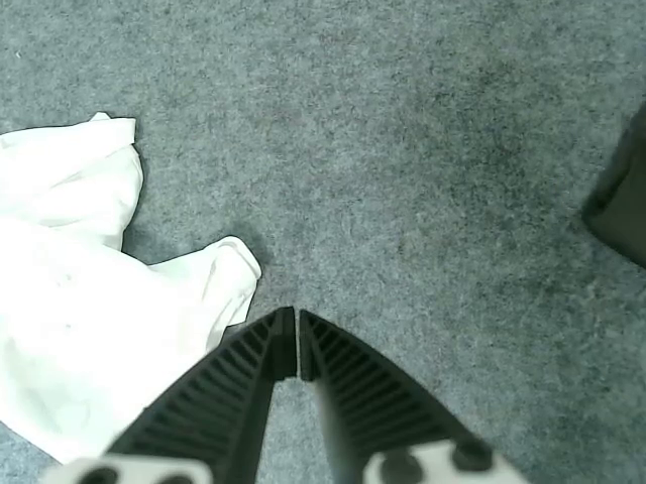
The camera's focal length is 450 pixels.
From the camera, how far is the dark shirt at (x=620, y=197)? Roughly is fine.
Its depth is about 26cm.

From the camera, how far is pixel (x=625, y=369)? Roughly is fine.
Its depth is about 26cm.

From the camera, how far is the crumpled white shirt at (x=72, y=313)? Roughly is fine.
Its depth is about 30cm.

From the camera, how far is pixel (x=31, y=406)? Roughly is fine.
Its depth is about 31cm.

From the camera, how far is pixel (x=209, y=263)? Roughly is fine.
Its depth is about 28cm.

From the camera, how far is pixel (x=248, y=150)? Roughly is fine.
Its depth is about 30cm.

Distance of pixel (x=75, y=50) from the lens? Roughly is fine.
33cm.

